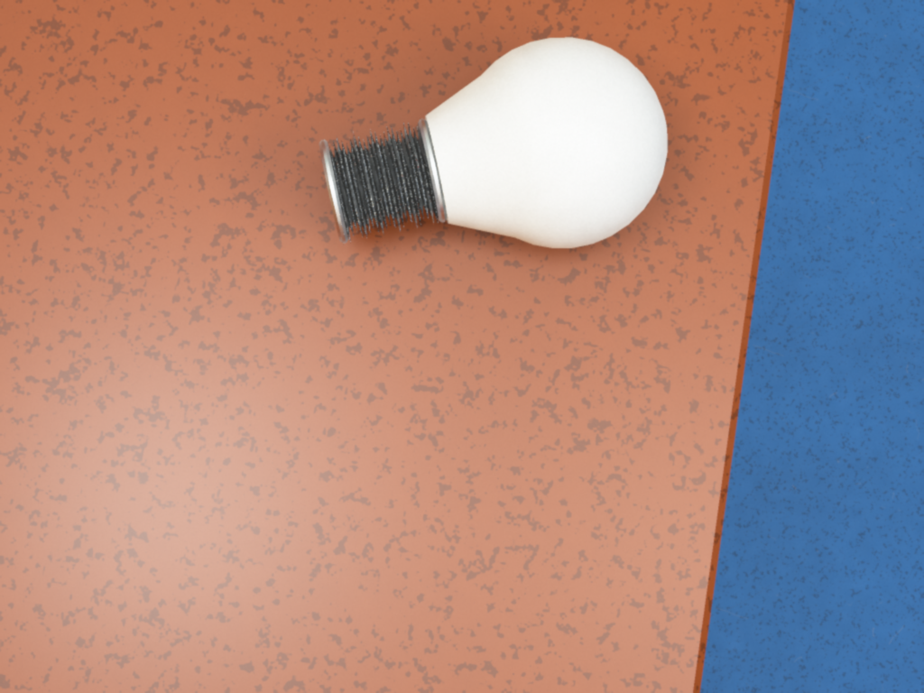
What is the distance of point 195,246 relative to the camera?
504mm

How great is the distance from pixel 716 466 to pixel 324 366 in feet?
0.327

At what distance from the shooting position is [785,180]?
4.449 ft

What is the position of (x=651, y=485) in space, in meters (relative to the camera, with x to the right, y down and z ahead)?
(0.046, 0.034, 0.499)

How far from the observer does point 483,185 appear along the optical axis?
1.530 feet

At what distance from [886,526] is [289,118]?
902mm

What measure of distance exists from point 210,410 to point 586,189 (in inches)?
4.36

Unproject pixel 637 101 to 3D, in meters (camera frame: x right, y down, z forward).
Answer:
(0.040, -0.056, 0.465)

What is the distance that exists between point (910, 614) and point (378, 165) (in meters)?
0.936

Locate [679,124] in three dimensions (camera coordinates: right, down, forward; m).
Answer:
(0.055, -0.056, 0.508)

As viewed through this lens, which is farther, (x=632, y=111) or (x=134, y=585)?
(x=134, y=585)

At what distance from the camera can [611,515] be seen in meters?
0.498

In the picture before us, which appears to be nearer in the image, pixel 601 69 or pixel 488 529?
pixel 601 69

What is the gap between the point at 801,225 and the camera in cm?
135.3

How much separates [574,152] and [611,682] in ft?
0.429

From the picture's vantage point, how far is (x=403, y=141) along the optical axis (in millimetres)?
473

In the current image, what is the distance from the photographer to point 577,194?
18.18 inches

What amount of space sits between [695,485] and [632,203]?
75 millimetres

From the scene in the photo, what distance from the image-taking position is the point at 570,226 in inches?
18.44

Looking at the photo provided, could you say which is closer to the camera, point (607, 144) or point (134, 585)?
point (607, 144)

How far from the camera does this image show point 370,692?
49.3cm
